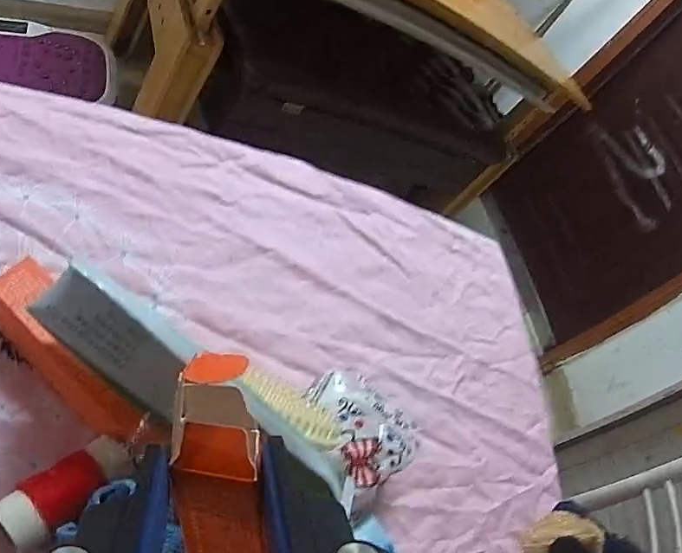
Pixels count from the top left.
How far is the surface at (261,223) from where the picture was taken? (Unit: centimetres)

30.0 cm

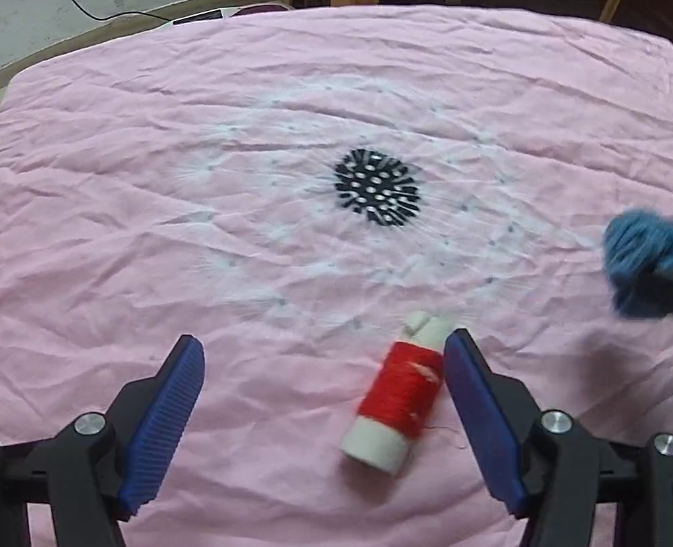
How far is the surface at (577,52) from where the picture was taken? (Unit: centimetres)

23.6 cm

